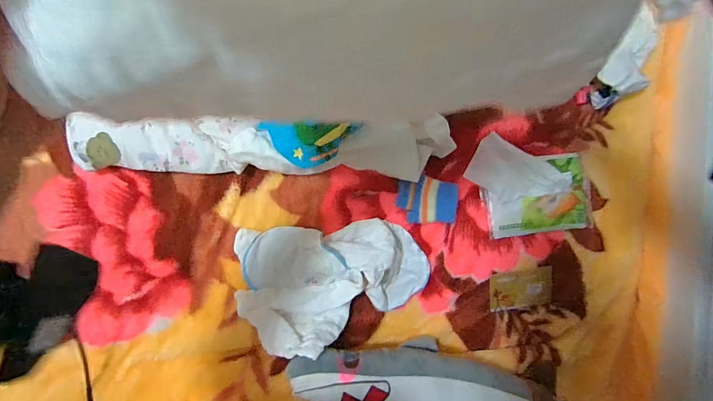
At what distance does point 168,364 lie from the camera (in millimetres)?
479

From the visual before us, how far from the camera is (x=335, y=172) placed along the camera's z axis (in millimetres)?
482

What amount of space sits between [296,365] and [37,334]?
0.948 ft

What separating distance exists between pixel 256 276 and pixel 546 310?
39.3 centimetres

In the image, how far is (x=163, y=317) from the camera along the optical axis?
0.484 metres

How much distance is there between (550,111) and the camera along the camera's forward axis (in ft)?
1.682

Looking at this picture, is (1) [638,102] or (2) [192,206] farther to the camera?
(1) [638,102]

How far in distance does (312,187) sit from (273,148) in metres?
0.076

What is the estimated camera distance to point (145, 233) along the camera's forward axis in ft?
1.557

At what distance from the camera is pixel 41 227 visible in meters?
0.447

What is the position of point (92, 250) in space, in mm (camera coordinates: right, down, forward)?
(-326, 62, 466)

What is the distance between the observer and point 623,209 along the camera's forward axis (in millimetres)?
543

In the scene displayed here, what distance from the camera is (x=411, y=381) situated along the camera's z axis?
0.438 metres

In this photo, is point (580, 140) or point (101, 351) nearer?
point (101, 351)

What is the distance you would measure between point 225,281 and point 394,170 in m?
0.262

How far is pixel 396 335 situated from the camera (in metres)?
0.512

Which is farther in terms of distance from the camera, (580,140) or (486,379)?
(580,140)

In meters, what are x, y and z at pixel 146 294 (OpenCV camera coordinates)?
(-0.269, 0.121, 0.484)

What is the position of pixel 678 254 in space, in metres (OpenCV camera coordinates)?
(0.433, 0.072, 0.508)

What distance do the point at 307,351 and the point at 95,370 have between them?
0.270 m

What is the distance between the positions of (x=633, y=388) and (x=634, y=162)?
1.030 ft
